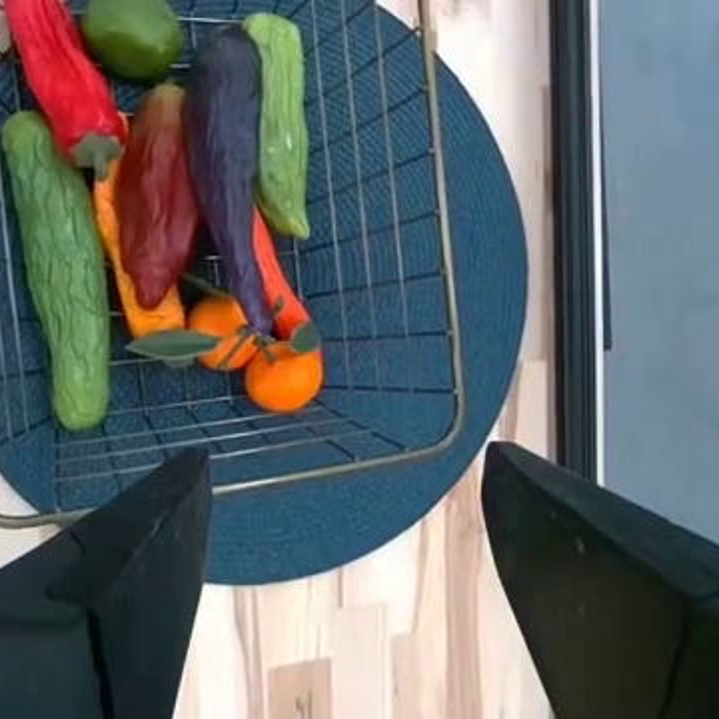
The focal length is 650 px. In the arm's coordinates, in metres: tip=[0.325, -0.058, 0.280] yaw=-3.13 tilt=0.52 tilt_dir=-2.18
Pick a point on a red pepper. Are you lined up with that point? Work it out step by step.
Red pepper: at (66, 80)
Where the gripper would land: (151, 424)
Error right in the picture: about -0.052 m
Error up in the picture: about 0.175 m
Picture right, in the arm's axes = (cos(yaw), sin(yaw)) = (cos(-3.13), sin(-3.13)) = (-1.000, -0.012)
Picture up, in the arm's axes = (-sin(yaw), cos(yaw)) = (0.012, -1.000)
Move = error right * picture right + error up * picture up = -0.052 * (-1.000, -0.012) + 0.175 * (0.012, -1.000) = (0.054, -0.174) m
Goal = tip + move = (0.325, -0.058) + (0.054, -0.174) = (0.379, -0.232) m
Length of the move = sqrt(0.054^2 + (-0.174)^2) = 0.182 m
Lined up (within 0.02 m)? 0.182 >= 0.02, so no
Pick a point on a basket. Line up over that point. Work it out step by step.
Basket: at (378, 408)
Where the gripper would land: (151, 424)
Error right in the picture: about 0.149 m
Error up in the picture: about 0.010 m
Picture right, in the arm's axes = (cos(yaw), sin(yaw)) = (cos(-3.13), sin(-3.13)) = (-1.000, -0.012)
Picture up, in the arm's axes = (-sin(yaw), cos(yaw)) = (0.012, -1.000)
Move = error right * picture right + error up * picture up = 0.149 * (-1.000, -0.012) + 0.010 * (0.012, -1.000) = (-0.149, -0.012) m
Goal = tip + move = (0.325, -0.058) + (-0.149, -0.012) = (0.176, -0.070) m
Length of the move = sqrt((-0.149)^2 + (-0.012)^2) = 0.149 m
Lined up before moving (within 0.02 m)? 0.149 >= 0.02, so no
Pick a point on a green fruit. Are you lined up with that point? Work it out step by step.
Green fruit: at (48, 186)
Where the gripper would land: (151, 424)
Error right in the picture: about -0.060 m
Error up in the picture: about 0.124 m
Picture right, in the arm's axes = (cos(yaw), sin(yaw)) = (cos(-3.13), sin(-3.13)) = (-1.000, -0.012)
Picture up, in the arm's axes = (-sin(yaw), cos(yaw)) = (0.012, -1.000)
Move = error right * picture right + error up * picture up = -0.060 * (-1.000, -0.012) + 0.124 * (0.012, -1.000) = (0.061, -0.123) m
Goal = tip + move = (0.325, -0.058) + (0.061, -0.123) = (0.386, -0.181) m
Length of the move = sqrt(0.061^2 + (-0.123)^2) = 0.137 m
Lined up (within 0.02 m)? 0.137 >= 0.02, so no
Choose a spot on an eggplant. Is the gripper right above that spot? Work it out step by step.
Eggplant: at (222, 92)
Where the gripper would land: (151, 424)
Error right in the picture: about 0.024 m
Error up in the picture: about 0.172 m
Picture right, in the arm's axes = (cos(yaw), sin(yaw)) = (cos(-3.13), sin(-3.13)) = (-1.000, -0.012)
Picture up, in the arm's axes = (-sin(yaw), cos(yaw)) = (0.012, -1.000)
Move = error right * picture right + error up * picture up = 0.024 * (-1.000, -0.012) + 0.172 * (0.012, -1.000) = (-0.022, -0.172) m
Goal = tip + move = (0.325, -0.058) + (-0.022, -0.172) = (0.303, -0.230) m
Length of the move = sqrt((-0.022)^2 + (-0.172)^2) = 0.173 m
Lined up (within 0.02 m)? 0.173 >= 0.02, so no
